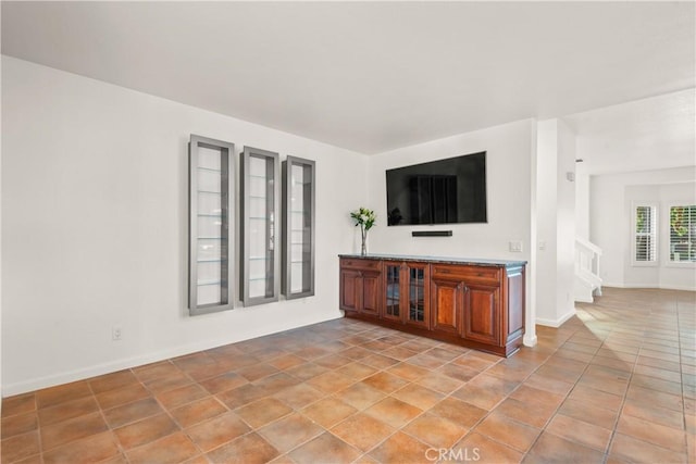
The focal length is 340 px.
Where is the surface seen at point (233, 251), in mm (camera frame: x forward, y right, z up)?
(3721, -1251, -213)

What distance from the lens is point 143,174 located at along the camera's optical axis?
10.6ft

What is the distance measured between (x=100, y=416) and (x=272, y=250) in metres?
2.30

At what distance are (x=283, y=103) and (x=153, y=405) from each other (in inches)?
113

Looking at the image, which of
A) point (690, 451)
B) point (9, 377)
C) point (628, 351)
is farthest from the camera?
point (628, 351)

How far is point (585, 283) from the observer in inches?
253

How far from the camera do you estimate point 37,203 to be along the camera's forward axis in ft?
8.86

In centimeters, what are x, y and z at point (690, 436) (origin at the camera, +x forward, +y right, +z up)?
(209, 210, -125)

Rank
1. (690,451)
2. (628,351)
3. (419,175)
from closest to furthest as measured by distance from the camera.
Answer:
(690,451) < (628,351) < (419,175)

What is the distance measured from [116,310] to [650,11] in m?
4.54

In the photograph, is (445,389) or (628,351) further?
(628,351)

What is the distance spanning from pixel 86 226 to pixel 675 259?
10917mm

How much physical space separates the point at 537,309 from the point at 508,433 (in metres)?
3.13

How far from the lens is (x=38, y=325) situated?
8.83 feet

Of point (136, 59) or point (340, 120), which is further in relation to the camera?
point (340, 120)

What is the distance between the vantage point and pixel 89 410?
94.0 inches

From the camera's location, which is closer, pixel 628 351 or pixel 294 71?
pixel 294 71

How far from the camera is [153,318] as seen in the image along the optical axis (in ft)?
10.8

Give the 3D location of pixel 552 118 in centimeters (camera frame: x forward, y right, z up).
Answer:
(421, 253, 140)

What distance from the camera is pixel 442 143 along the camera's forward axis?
4.73 metres

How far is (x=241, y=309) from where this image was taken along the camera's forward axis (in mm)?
3984

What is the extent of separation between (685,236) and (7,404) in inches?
451

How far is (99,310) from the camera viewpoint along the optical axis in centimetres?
298
